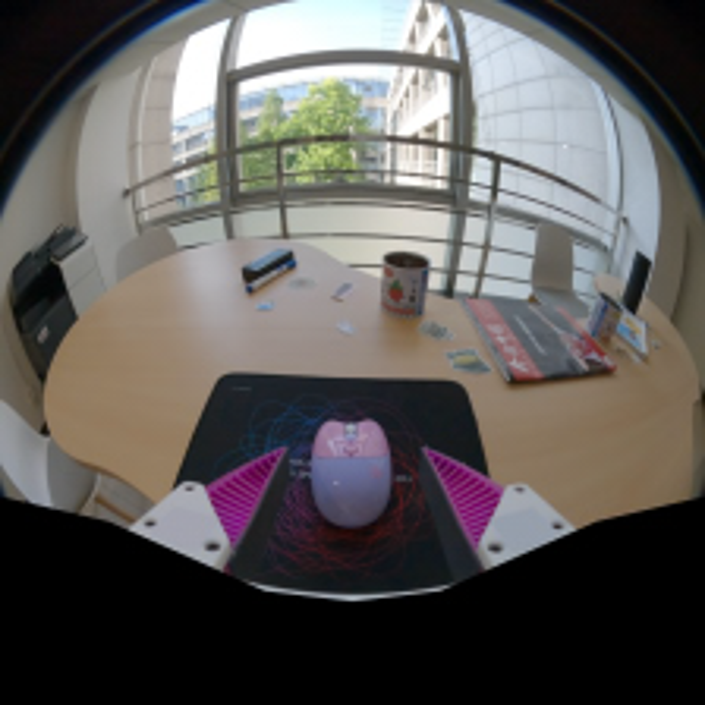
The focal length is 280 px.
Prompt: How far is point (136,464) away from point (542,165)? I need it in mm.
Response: 2258 mm

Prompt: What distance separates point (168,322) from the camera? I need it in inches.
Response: 16.7 in

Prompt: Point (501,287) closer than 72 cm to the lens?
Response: No

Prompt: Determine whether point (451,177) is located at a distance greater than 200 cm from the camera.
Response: No

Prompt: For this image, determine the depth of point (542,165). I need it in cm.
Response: 115.0 cm

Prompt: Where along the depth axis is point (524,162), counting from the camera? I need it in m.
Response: 1.117 m

